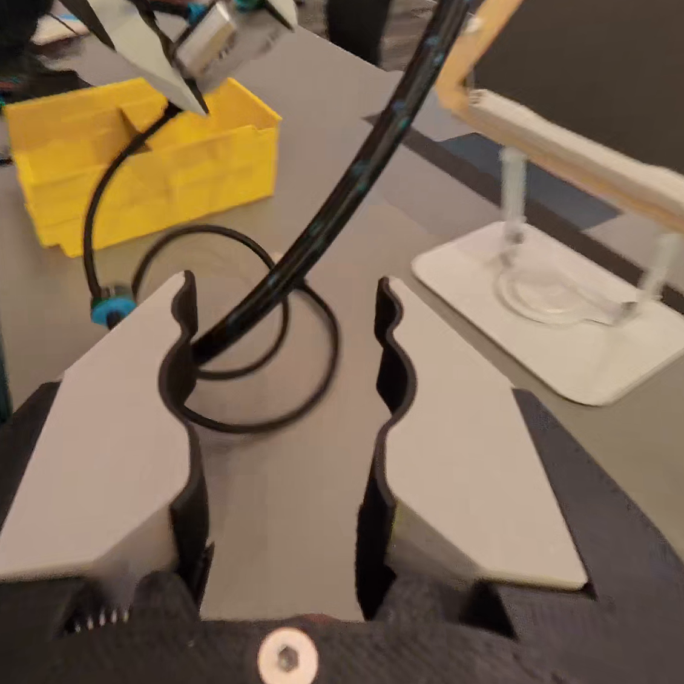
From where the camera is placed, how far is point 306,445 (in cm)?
38.8

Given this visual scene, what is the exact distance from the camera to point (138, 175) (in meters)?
0.49

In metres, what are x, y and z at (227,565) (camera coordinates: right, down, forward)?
(-0.079, 0.149, 0.324)

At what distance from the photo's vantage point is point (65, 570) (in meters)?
0.06

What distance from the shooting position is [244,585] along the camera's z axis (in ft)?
1.04

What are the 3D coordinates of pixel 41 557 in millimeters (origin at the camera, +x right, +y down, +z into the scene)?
(-39, 28, 59)

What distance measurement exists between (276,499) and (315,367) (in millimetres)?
127

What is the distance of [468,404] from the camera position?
0.09 meters

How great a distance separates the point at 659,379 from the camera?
1.491 feet

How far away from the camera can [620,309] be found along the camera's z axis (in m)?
0.50

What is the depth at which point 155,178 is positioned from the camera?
50.9 cm

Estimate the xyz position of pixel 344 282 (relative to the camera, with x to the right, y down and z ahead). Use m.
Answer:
(-0.001, -0.063, 0.520)

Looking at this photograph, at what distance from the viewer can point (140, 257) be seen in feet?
1.74
